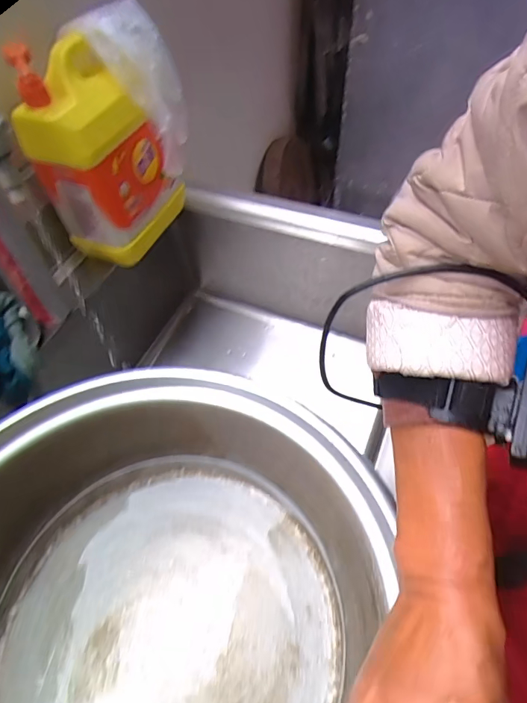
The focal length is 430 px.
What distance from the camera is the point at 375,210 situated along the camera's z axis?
1.818 metres

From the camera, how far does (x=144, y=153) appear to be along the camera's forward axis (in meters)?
0.668

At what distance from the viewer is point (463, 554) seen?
0.827 feet

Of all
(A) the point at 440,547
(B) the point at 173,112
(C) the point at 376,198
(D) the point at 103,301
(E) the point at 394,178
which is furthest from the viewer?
(C) the point at 376,198

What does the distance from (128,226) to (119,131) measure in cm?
13.3

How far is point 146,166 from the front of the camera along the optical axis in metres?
0.681

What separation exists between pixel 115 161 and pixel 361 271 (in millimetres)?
435

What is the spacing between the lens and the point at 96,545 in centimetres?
45.6

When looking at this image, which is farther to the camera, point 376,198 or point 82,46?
point 376,198

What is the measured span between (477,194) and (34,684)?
52.8 cm

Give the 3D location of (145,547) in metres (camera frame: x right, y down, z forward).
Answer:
(-0.125, 0.207, 0.453)

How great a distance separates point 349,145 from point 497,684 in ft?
5.606

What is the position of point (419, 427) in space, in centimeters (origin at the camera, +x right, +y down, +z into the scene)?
(9.9, 4.8, 27.5)

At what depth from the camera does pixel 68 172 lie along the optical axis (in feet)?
1.974

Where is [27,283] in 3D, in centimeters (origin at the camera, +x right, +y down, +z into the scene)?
(-32.4, -9.3, 59.6)

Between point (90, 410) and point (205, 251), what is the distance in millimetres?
558

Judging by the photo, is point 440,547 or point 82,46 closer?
point 440,547

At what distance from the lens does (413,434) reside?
28.0 cm

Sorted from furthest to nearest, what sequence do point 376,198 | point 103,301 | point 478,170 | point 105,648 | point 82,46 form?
point 376,198, point 103,301, point 82,46, point 105,648, point 478,170

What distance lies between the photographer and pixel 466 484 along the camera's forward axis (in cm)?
25.9

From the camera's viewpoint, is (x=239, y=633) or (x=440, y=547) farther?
(x=239, y=633)

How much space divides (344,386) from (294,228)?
12.61 inches

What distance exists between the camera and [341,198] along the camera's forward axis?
1.784 m
